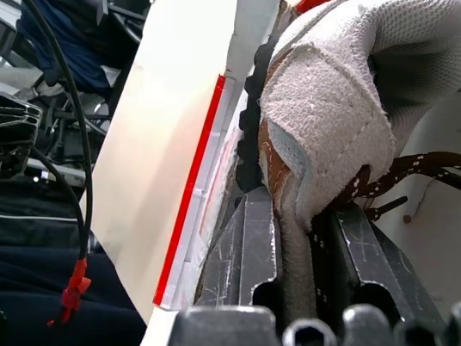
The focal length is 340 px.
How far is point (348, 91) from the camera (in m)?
0.069
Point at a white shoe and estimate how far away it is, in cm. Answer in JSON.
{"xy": [344, 111], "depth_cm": 6.9}
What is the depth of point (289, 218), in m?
0.074
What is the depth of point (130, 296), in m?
0.362
